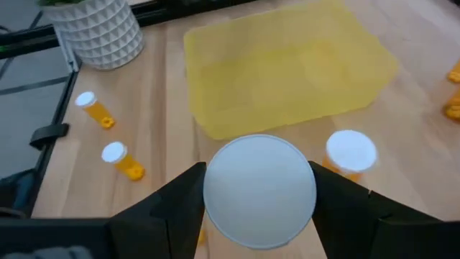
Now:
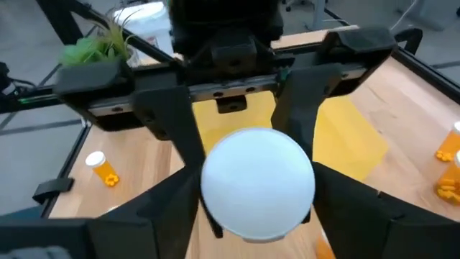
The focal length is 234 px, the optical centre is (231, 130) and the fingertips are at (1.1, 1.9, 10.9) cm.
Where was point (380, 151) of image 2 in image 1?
[389, 75]
